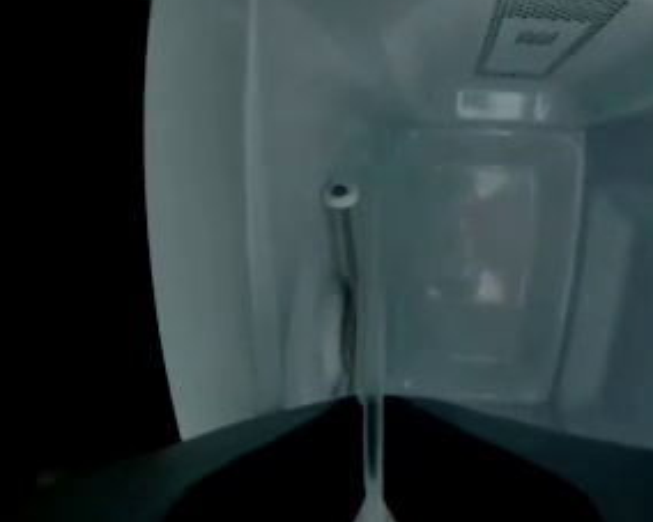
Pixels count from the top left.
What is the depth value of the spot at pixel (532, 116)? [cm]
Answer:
23.6 cm
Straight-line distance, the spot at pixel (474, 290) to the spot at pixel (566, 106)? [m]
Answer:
0.192 m
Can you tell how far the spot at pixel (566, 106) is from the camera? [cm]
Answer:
20.8 cm
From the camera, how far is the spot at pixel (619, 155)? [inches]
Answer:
8.3 in
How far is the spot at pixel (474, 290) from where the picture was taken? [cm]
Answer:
33.0 cm
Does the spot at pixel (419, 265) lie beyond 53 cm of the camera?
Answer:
No
